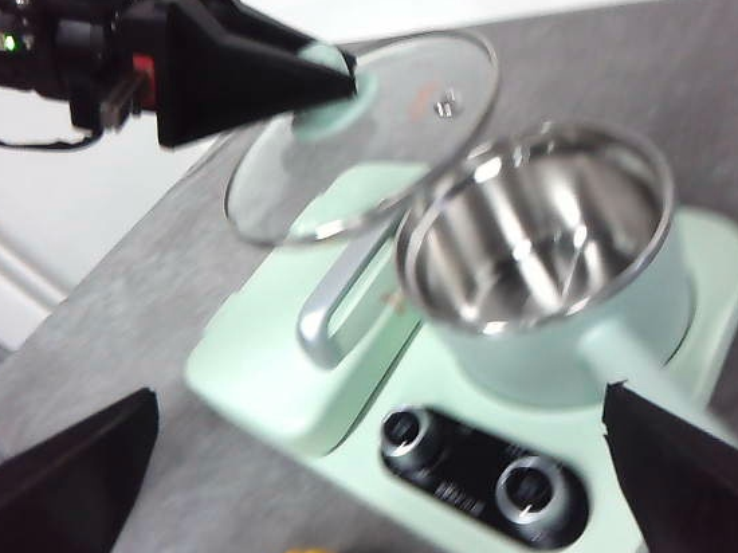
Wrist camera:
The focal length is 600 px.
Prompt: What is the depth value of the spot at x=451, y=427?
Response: Somewhere near 37.0 centimetres.

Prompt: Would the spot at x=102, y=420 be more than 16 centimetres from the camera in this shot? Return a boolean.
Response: False

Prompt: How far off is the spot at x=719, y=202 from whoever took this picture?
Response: That's 45.0 centimetres.

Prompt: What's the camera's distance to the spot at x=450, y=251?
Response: The camera is 39.2 centimetres from the spot at x=450, y=251.

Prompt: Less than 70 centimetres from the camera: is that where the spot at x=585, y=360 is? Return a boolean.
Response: True

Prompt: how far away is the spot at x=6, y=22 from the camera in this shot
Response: Roughly 24.5 centimetres.

